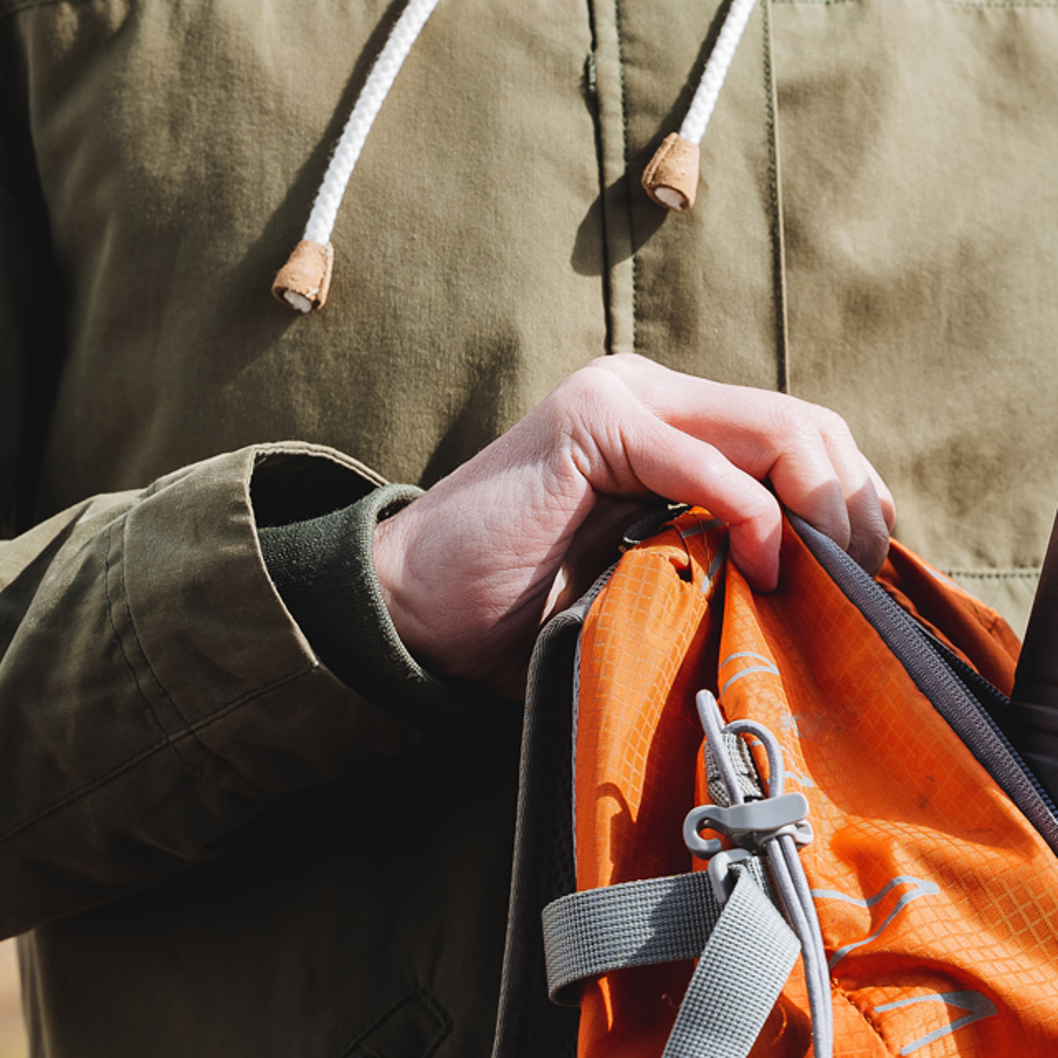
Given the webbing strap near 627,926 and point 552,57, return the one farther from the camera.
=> point 552,57
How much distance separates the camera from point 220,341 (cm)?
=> roughly 67.4 cm
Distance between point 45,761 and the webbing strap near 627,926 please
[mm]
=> roughly 229 mm
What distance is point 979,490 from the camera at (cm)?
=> roughly 72.5 cm
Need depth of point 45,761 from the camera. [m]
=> roughly 0.595 m
